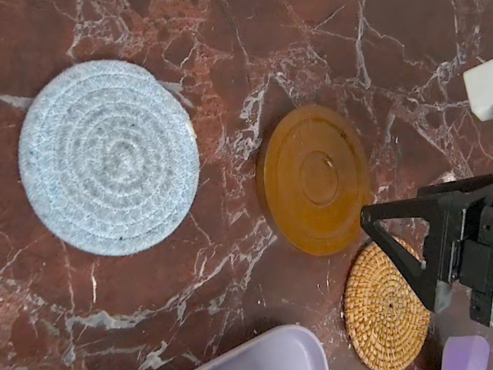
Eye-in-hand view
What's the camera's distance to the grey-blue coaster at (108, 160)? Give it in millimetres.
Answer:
265 mm
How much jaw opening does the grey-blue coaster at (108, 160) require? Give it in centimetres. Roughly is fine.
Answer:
11 cm
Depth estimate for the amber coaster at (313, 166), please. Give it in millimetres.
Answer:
352 mm
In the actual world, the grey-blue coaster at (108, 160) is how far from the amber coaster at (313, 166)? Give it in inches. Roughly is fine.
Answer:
6 in
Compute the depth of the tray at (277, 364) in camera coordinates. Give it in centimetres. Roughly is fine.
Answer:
32 cm
